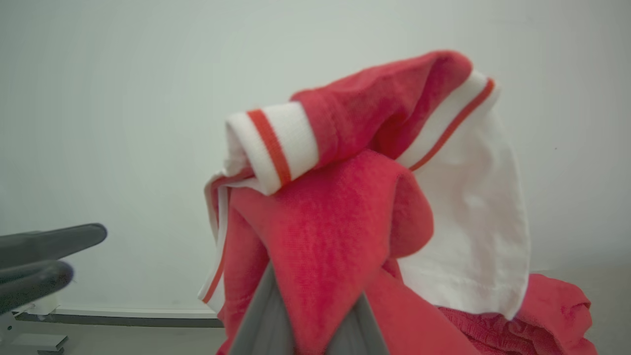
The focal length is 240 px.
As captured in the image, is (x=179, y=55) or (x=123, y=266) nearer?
(x=179, y=55)

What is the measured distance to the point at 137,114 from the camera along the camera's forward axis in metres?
0.603

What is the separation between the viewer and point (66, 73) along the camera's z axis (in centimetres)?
57.5

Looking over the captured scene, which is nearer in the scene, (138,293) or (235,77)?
(235,77)

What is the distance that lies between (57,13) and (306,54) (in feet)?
2.005

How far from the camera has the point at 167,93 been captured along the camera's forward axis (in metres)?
0.585

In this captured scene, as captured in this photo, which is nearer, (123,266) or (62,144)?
(62,144)

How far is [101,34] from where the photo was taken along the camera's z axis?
0.545 meters

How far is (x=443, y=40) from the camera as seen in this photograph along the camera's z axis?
529 millimetres

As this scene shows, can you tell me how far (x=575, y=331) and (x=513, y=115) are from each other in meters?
0.534

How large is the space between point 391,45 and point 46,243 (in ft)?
2.089

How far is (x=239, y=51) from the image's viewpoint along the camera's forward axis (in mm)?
552

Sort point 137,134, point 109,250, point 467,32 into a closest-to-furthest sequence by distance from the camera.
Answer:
point 467,32, point 137,134, point 109,250

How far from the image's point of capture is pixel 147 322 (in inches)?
31.65

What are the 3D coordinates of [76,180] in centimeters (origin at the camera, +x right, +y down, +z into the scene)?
(-67.9, -4.7, 66.3)

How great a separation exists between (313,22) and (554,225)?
2.748 feet

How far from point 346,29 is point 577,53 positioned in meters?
0.546

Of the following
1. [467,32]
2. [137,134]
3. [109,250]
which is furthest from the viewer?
[109,250]

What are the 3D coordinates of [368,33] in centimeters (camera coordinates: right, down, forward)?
(12.0, -36.4, 53.2)

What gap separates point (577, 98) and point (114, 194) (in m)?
1.238

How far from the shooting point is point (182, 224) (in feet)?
2.281

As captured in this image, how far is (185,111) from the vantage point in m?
0.598

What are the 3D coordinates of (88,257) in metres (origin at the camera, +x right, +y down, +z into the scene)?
(-0.702, 0.188, 0.723)
